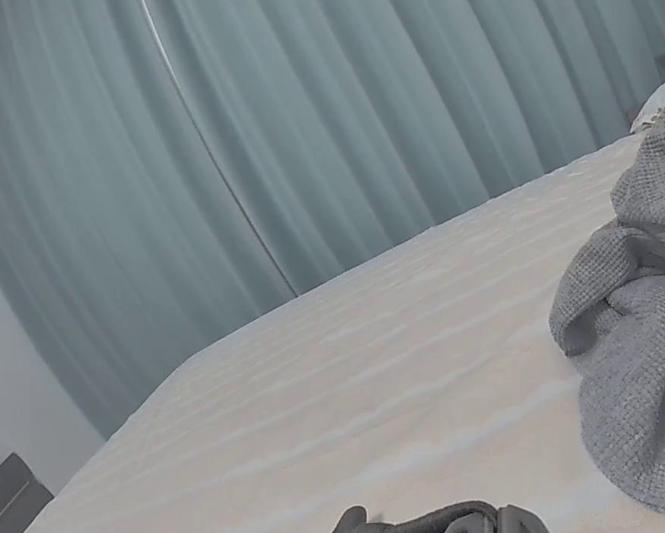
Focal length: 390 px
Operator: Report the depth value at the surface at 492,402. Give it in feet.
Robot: Maybe 0.7 ft.
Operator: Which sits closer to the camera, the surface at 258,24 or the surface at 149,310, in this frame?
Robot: Looks like the surface at 258,24.
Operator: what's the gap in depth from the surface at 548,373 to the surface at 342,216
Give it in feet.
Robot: 4.0 ft farther.
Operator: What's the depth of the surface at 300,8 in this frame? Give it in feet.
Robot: The depth is 4.3 ft.
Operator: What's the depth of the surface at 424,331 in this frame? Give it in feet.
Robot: Roughly 1.3 ft.
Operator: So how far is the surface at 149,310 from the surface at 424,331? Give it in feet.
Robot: It comes to 5.7 ft.
